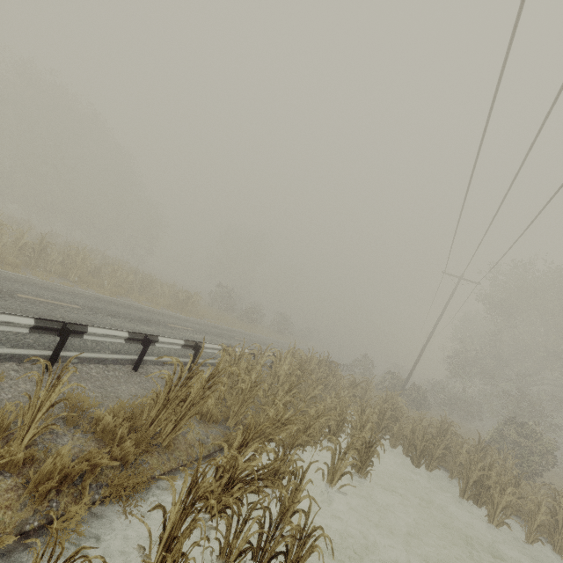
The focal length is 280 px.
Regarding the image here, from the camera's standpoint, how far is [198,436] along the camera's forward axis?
5656 millimetres

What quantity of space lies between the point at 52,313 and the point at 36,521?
6455 millimetres

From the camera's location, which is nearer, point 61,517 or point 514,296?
point 61,517

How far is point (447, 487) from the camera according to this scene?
10.2 meters

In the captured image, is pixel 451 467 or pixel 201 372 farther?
pixel 451 467

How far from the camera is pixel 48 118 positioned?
3181cm

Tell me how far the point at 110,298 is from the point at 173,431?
1123 cm

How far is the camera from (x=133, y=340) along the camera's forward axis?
7223 mm

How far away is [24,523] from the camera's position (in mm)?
2879

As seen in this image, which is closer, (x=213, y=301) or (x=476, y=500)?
(x=476, y=500)

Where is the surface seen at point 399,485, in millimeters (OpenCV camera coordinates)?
(3865, 6652, 9195)

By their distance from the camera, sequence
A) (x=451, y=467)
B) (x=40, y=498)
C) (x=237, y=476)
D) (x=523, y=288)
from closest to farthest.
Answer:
1. (x=40, y=498)
2. (x=237, y=476)
3. (x=451, y=467)
4. (x=523, y=288)

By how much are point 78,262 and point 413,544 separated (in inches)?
692

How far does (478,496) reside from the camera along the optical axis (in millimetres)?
9141

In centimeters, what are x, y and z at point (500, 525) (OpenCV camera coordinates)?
(634, 705, 813)

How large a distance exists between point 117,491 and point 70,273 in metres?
14.9

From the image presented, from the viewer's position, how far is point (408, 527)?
23.8 feet

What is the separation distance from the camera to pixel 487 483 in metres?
9.10

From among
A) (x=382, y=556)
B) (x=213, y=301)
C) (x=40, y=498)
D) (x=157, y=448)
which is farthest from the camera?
(x=213, y=301)
